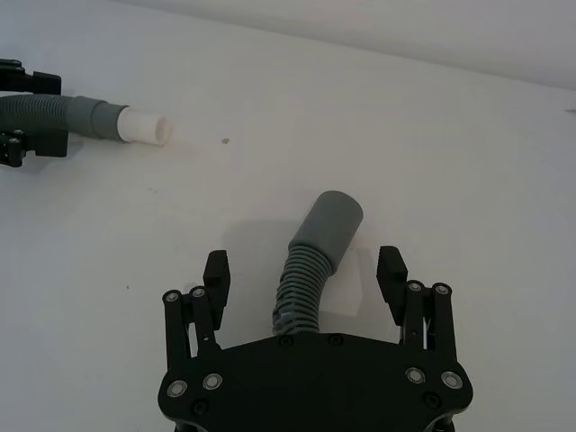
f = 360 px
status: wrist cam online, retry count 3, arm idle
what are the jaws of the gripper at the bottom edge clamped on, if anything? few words Nothing, the jaws are open
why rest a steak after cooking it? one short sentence Resting helps the meat keep its juices when you cut it.
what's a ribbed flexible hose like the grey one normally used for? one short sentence It carries air or liquid from one place to another.
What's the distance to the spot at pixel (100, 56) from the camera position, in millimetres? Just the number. 306
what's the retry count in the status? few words 3 retries
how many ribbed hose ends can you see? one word Two
